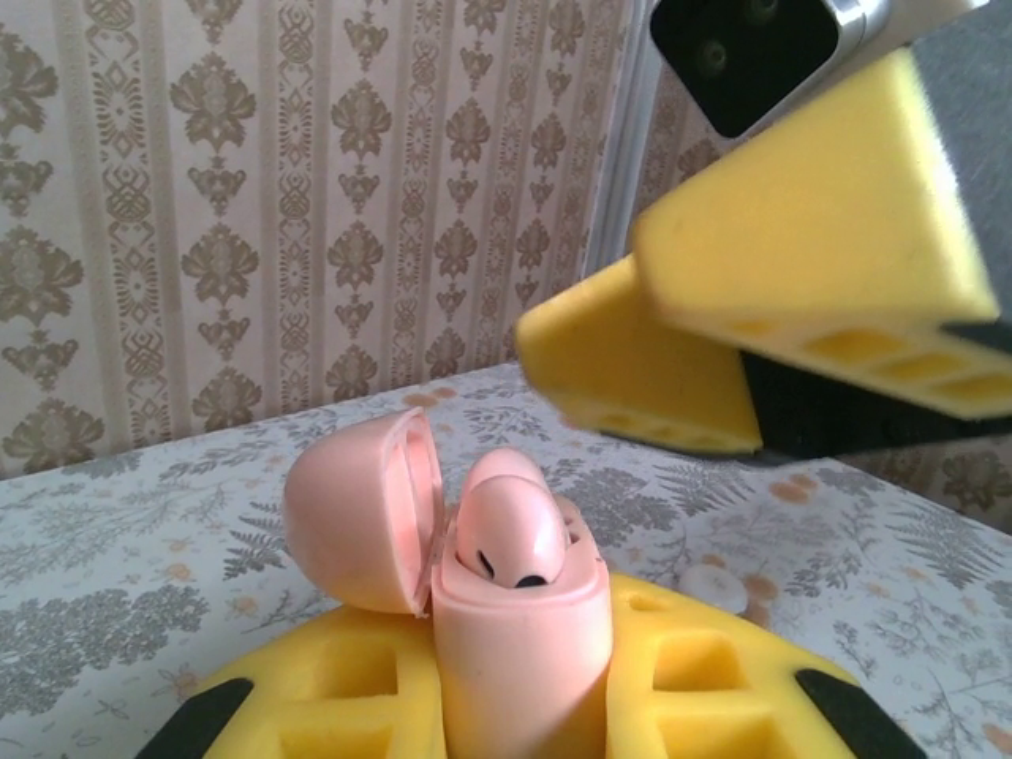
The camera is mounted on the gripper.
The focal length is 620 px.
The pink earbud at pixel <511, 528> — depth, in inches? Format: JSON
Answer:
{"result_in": 3}
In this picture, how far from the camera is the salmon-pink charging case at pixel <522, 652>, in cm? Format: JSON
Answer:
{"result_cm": 6}
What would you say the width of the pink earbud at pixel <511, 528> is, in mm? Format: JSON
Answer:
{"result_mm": 12}
